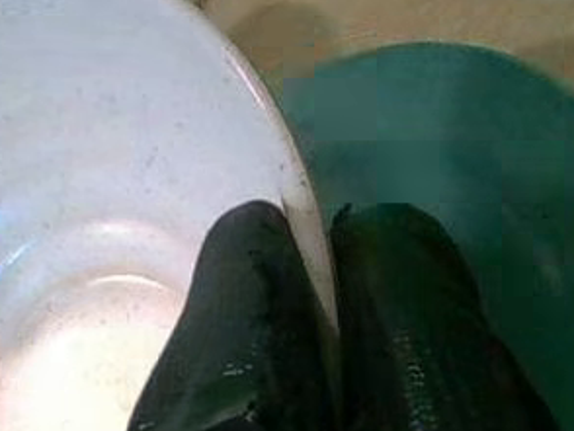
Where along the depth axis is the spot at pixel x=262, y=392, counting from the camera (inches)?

Around 2.5 inches.

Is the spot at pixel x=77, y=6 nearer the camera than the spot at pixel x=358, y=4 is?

Yes.

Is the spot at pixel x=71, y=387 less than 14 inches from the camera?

Yes.

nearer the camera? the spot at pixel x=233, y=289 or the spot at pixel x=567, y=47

Going with the spot at pixel x=233, y=289.

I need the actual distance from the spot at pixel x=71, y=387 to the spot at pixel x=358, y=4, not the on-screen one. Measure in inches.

About 10.1 inches.

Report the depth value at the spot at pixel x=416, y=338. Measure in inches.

That's 2.7 inches.

